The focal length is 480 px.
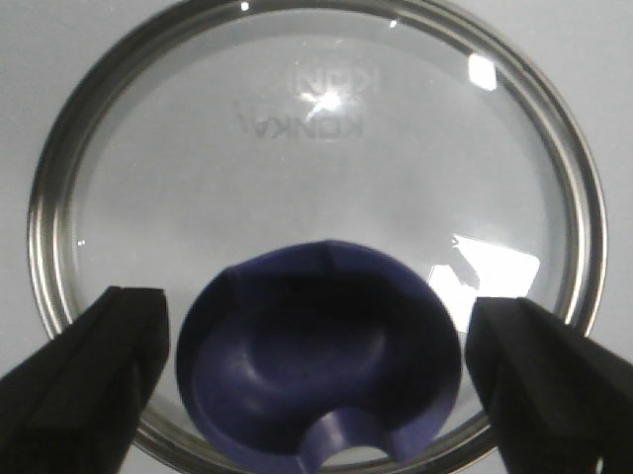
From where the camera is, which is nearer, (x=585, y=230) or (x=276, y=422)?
(x=276, y=422)

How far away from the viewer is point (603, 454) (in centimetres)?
6.9

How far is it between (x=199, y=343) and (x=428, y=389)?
0.051 meters

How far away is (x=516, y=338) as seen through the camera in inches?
3.55

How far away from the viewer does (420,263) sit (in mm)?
159

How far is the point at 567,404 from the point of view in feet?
0.247

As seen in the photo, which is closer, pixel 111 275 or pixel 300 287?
pixel 300 287

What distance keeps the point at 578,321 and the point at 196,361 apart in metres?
0.120

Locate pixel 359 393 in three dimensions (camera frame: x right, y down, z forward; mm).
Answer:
(10, 42, 115)

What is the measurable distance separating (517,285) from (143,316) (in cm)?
12.0

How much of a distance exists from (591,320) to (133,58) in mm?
162

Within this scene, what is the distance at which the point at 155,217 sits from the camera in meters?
0.156

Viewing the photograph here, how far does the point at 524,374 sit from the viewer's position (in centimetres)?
8.1

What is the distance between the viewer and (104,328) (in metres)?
0.088

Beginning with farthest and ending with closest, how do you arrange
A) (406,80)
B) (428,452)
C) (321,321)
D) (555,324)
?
(428,452) > (406,80) > (321,321) > (555,324)

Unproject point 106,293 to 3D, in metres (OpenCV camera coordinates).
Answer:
(-0.043, 0.016, 0.099)

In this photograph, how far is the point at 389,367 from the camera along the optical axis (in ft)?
0.373

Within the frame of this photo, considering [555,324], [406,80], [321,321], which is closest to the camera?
[555,324]

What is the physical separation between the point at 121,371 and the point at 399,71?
0.109 metres

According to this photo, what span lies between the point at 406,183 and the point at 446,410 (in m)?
0.070

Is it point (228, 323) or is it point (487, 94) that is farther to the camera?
point (487, 94)

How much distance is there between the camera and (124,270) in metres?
0.161

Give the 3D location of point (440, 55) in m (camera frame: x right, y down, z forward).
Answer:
(0.036, -0.046, 0.142)
